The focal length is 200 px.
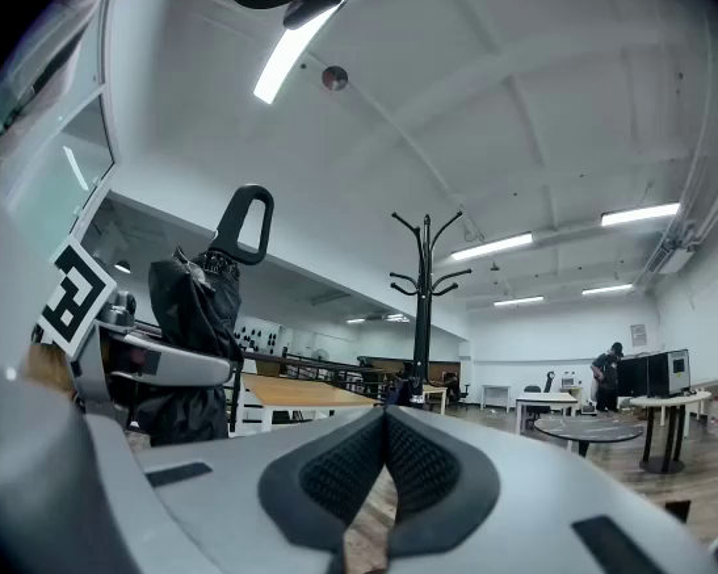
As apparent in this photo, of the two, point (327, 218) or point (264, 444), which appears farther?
point (327, 218)

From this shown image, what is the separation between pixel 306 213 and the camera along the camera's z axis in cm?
297.9

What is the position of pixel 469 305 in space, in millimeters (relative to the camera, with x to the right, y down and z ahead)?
(3711, 583, 6040)

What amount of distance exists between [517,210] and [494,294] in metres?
3.307

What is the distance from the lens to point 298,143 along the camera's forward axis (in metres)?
2.564

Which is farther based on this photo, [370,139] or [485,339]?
[485,339]

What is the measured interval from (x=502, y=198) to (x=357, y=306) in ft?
14.049

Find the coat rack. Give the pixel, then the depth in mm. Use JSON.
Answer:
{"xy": [425, 294], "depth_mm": 724}

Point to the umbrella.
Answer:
[197,322]

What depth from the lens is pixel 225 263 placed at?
0.193 m

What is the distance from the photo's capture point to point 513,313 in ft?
17.122

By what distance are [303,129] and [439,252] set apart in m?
3.411

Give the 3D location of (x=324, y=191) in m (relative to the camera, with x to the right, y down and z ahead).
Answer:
(-0.597, -1.622, 3.238)

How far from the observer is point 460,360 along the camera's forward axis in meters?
5.768

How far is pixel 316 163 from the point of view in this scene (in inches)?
112.62

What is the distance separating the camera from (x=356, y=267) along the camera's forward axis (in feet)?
11.121

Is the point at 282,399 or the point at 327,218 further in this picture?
the point at 327,218

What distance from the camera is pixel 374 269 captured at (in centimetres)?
369.6

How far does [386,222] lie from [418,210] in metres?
0.678
